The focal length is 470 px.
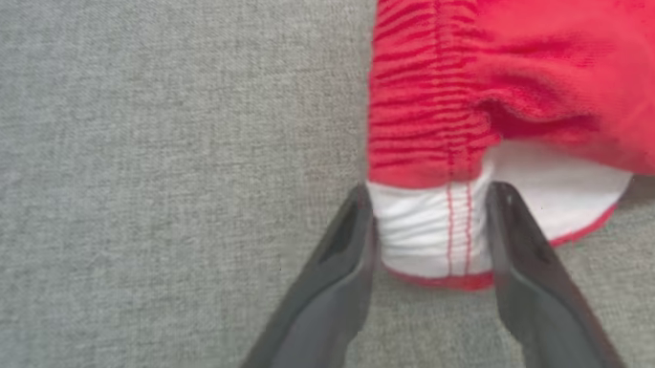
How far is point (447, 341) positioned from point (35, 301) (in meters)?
0.099

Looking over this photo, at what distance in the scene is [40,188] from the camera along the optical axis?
13.5 cm

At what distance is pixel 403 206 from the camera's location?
3.86 inches

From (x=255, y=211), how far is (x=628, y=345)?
10.2cm

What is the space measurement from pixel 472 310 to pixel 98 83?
0.123 meters

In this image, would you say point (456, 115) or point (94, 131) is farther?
point (94, 131)

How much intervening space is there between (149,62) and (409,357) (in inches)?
4.43

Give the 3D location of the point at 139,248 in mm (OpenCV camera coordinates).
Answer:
(-46, 16, 127)

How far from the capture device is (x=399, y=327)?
0.372 ft

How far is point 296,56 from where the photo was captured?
14.5 cm

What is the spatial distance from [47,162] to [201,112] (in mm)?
42

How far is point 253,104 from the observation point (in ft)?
0.457

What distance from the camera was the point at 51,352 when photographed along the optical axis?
11.9cm

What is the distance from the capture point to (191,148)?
5.35 inches

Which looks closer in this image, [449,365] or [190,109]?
[449,365]

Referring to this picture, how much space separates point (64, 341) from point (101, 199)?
0.035 metres

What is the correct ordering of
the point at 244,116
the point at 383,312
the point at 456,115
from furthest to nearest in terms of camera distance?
1. the point at 244,116
2. the point at 383,312
3. the point at 456,115

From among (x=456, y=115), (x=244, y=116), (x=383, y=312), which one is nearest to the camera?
(x=456, y=115)

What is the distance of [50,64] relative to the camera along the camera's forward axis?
15.2cm

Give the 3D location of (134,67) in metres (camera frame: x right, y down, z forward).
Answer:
(-0.056, -0.035, 0.148)

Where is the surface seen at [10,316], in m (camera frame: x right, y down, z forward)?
(-0.074, 0.031, 0.123)

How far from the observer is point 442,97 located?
95 millimetres

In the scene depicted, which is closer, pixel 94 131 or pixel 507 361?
pixel 507 361
